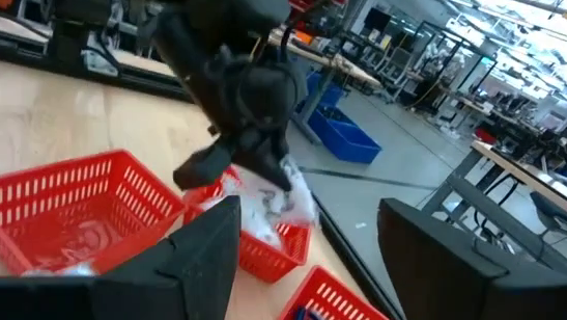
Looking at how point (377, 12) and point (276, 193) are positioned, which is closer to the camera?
point (276, 193)

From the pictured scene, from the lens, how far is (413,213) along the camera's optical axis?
9.0 centimetres

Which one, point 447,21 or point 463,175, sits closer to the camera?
point 463,175

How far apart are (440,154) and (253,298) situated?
16.251 feet

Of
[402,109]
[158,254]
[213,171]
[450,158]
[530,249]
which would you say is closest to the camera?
[158,254]

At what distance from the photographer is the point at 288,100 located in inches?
11.10

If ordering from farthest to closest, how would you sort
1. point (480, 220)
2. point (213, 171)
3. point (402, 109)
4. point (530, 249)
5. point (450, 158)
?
point (402, 109) > point (450, 158) > point (480, 220) > point (530, 249) > point (213, 171)

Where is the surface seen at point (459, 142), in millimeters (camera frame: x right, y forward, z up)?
(2653, 5091, 261)

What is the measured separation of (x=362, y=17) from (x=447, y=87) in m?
1.67

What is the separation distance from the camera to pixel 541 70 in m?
4.55

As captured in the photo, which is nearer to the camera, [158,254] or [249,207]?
[158,254]

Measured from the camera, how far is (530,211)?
334.8 centimetres

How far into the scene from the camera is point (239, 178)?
0.39 m

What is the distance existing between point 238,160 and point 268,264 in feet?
0.45

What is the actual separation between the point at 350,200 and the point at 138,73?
2.09m

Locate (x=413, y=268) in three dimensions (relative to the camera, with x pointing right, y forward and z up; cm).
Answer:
(3.2, 8.3, -2.6)

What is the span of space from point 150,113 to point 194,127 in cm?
7.9

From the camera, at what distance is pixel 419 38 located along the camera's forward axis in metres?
5.01

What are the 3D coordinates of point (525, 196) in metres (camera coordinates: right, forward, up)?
(2.519, 3.544, -0.382)

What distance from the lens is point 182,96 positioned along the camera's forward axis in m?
0.67

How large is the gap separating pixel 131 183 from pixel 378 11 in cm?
535.2

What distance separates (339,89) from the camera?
3475 mm

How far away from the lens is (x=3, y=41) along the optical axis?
1.626 ft
